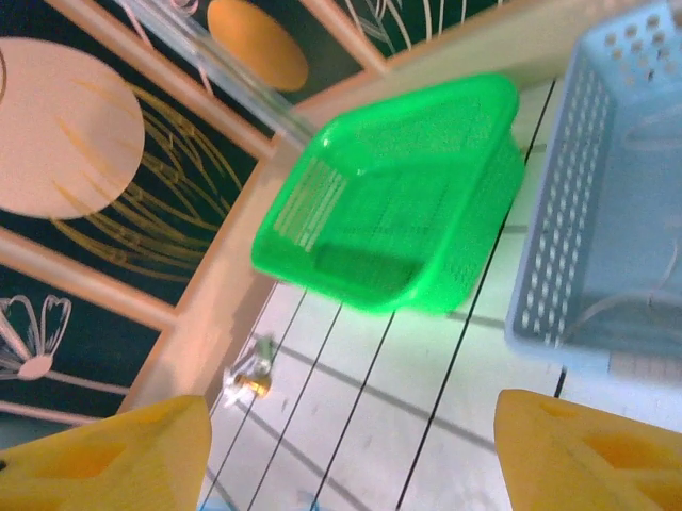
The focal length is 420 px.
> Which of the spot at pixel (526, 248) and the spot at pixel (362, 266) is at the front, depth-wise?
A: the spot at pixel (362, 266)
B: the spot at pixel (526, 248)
B
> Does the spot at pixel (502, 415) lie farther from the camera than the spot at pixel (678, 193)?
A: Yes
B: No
B
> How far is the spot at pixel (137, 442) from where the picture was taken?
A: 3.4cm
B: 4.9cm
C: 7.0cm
C
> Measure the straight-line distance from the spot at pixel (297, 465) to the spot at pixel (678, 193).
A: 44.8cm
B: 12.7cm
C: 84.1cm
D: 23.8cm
A
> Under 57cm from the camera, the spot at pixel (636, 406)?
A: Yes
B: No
A
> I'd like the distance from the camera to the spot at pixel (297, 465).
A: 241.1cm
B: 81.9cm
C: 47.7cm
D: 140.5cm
C
